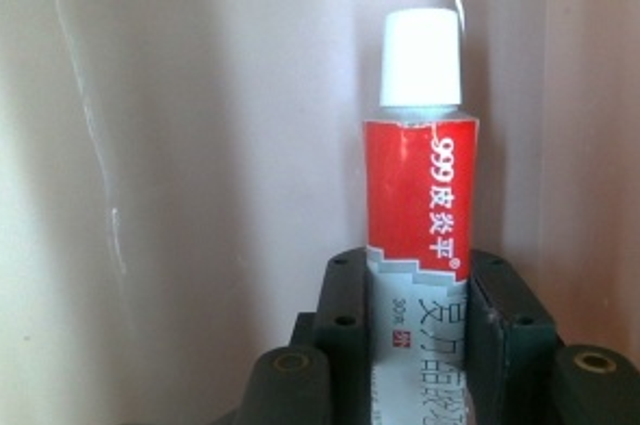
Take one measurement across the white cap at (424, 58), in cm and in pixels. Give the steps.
Physical size ≈ 1.2 cm
Endpoints: (382, 58), (458, 58)
Size in pixels = 458 - 382 = 76 px
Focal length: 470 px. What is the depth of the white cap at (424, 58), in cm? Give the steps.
Depth = focal length * physical size / size in pixels = 470 * 1.2 / 76 = 7.4 cm
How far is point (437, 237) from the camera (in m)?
0.082
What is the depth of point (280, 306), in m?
0.113
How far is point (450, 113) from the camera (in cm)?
7.7
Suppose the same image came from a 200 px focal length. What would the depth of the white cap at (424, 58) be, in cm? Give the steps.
Depth = focal length * physical size / size in pixels = 200 * 1.2 / 76 = 3.2 cm
